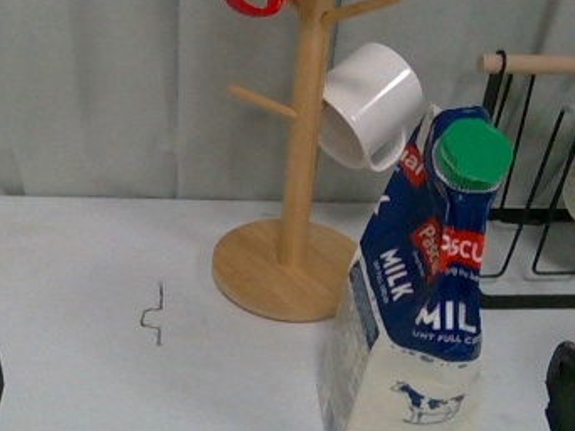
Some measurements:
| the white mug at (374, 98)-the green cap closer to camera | The green cap |
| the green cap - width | 31 mm |
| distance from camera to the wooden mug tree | 523 mm |
